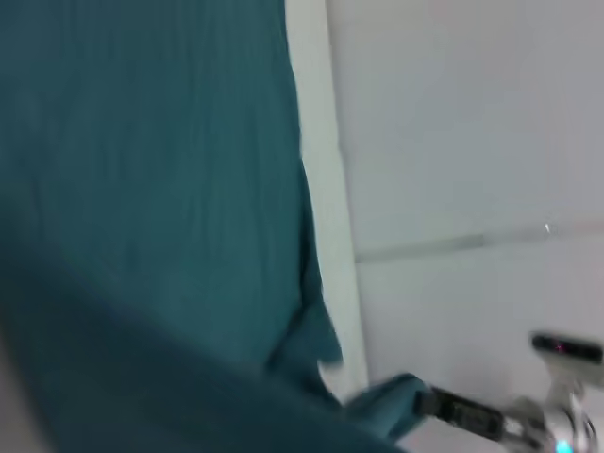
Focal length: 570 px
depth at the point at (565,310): 775 mm
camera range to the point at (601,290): 763 mm
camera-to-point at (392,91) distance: 920 mm
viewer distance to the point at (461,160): 860 mm
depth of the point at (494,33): 876 mm
